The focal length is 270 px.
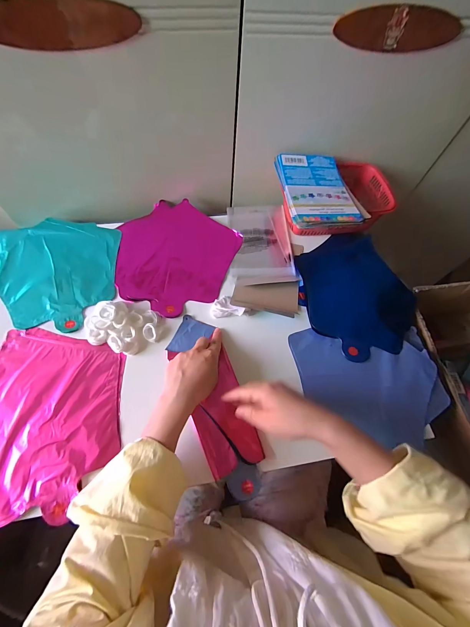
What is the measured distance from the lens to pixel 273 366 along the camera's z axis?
1.453 ft

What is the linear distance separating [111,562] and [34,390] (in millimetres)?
262

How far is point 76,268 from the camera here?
0.500 meters

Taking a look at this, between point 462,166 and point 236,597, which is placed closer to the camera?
point 236,597

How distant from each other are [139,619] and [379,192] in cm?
73.3

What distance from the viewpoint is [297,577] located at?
249 mm

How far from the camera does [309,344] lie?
0.465 m

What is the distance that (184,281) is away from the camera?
499mm

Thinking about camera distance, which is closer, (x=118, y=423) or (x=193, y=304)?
(x=118, y=423)

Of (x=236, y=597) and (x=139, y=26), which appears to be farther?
(x=139, y=26)

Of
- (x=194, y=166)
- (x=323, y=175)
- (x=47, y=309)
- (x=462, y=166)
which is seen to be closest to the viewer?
(x=47, y=309)

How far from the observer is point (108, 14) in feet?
1.109

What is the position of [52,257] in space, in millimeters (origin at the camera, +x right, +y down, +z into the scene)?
(-344, -106, 509)

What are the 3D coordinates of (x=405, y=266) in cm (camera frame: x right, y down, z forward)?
(80.5, -22.2, 127.5)

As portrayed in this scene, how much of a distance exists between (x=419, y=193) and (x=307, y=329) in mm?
1013

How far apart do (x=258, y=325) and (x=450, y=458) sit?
0.420 metres

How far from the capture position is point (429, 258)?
1177mm

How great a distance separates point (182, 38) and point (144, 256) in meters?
0.472

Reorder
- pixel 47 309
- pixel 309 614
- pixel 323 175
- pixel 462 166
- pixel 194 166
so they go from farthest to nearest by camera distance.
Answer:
pixel 462 166 > pixel 194 166 > pixel 323 175 > pixel 47 309 > pixel 309 614

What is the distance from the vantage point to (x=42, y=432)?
375 mm

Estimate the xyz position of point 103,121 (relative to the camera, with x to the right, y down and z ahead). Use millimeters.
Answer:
(-281, -410, 578)

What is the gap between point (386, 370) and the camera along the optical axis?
44.9cm

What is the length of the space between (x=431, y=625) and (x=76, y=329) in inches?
20.48
